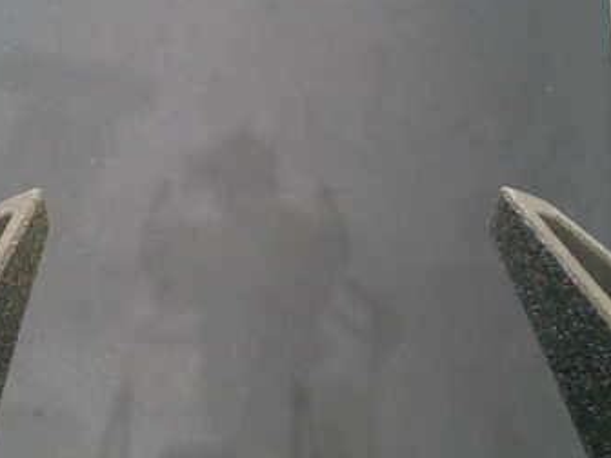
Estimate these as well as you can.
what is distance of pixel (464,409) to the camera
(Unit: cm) 37.5
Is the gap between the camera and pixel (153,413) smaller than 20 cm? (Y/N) N.
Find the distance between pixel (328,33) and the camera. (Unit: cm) 43.5
